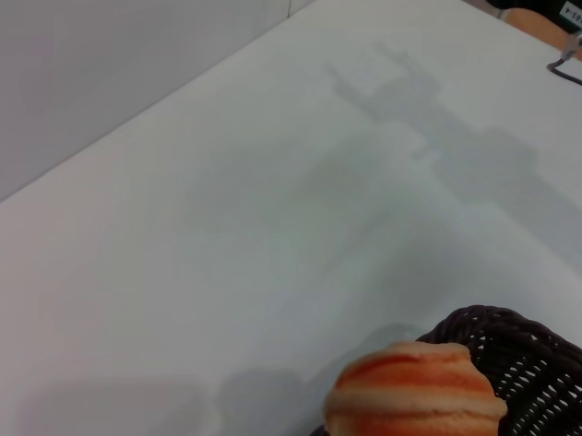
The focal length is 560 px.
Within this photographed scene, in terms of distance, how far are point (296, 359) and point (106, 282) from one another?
0.521 feet

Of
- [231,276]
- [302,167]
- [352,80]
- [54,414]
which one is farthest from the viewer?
[352,80]

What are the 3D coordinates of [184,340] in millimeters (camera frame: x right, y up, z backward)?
(-79, -91, -415)

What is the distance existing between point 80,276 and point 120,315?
48 mm

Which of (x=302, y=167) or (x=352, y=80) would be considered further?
(x=352, y=80)

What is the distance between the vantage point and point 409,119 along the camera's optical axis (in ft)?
1.907

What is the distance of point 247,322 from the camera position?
1.407 feet

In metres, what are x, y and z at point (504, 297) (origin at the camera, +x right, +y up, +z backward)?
(0.173, -0.064, -0.460)

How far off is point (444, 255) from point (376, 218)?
0.215 ft

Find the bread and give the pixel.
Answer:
(414, 394)

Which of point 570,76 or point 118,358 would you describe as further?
point 570,76

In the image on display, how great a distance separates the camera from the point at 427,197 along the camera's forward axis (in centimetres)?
51.8

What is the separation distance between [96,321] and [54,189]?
0.133m

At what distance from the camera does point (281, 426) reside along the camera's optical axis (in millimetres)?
384

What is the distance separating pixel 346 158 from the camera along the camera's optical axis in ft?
1.777

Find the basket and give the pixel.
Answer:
(520, 358)

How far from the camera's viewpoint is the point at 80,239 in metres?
0.458

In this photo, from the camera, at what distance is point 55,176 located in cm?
48.6

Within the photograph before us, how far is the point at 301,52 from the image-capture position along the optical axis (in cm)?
63.5
